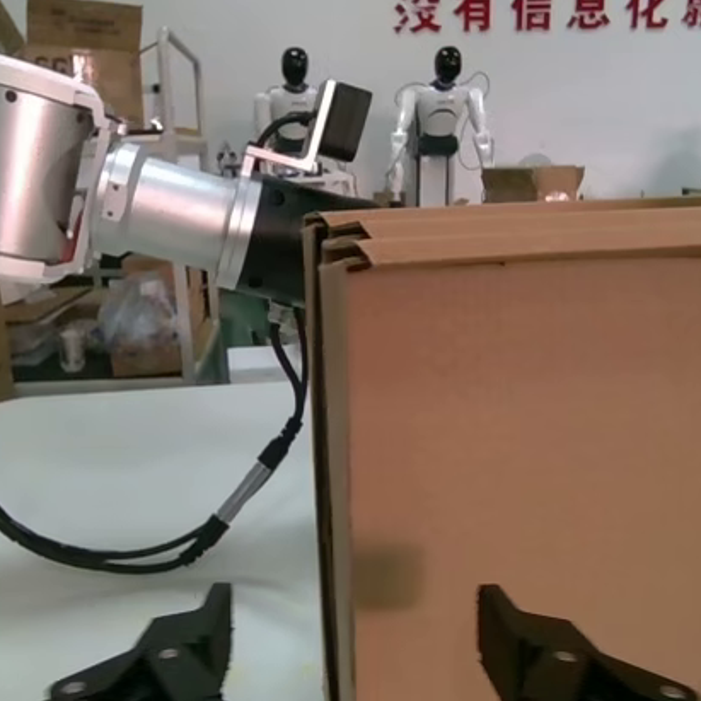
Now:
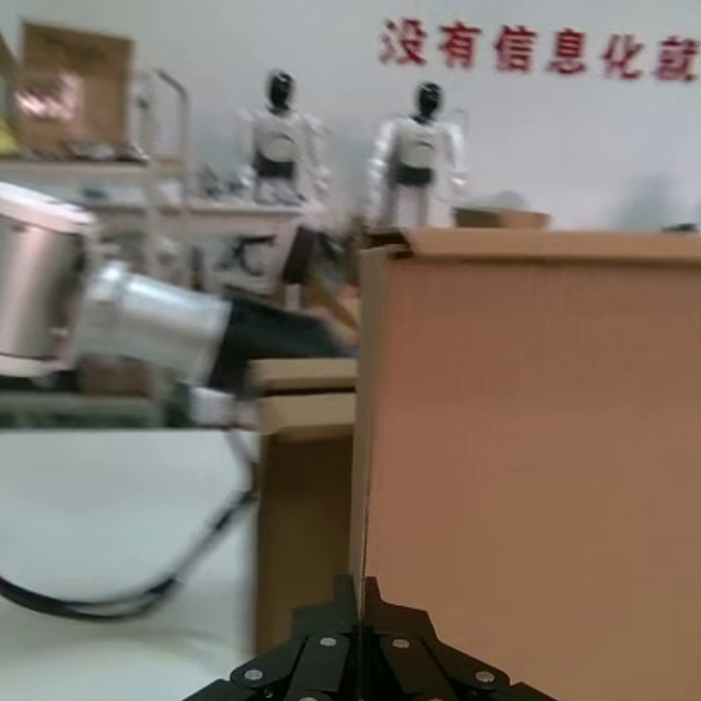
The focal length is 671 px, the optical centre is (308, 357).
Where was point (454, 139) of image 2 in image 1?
[475, 102]
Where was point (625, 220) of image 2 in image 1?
[659, 177]
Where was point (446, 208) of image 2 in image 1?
[472, 174]
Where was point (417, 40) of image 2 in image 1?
[430, 6]
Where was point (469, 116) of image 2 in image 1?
[491, 79]
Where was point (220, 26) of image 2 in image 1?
[229, 7]
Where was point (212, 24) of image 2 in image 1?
[221, 6]
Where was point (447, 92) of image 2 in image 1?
[466, 56]
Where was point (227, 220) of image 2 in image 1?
hidden
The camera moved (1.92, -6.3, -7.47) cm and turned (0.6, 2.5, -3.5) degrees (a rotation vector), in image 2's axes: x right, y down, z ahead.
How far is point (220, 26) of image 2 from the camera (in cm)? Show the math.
In image 1: (229, 7)
Lens distortion: small
With the camera's turn undone = (229, 7) rotated by (-0.6, -2.5, 3.5) degrees = (221, 9)
Shift in y = 9 − 26 = -17 px
Pixels from centre = 9 − 357 = -348 px
Depth = (focal length × move down − pixels from centre × move ahead) ÷ shift = (671 × (-6.3) − (-348) × (-7.47)) ÷ (-17) = (-4227.3 − 2599.56) ÷ (-17) = -6826.86 ÷ (-17) = 401.6 cm
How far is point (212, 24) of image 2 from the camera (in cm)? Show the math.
In image 1: (221, 6)
Lens distortion: small
With the camera's turn undone = (221, 6) rotated by (-0.6, -2.5, 3.5) degrees = (213, 7)
Shift in y = 7 − 24 = -17 px
Pixels from centre = 7 − 357 = -350 px
Depth = (focal length × move down − pixels from centre × move ahead) ÷ shift = (671 × (-6.3) − (-350) × (-7.47)) ÷ (-17) = (-4227.3 − 2614.5) ÷ (-17) = -6841.8 ÷ (-17) = 402.5 cm
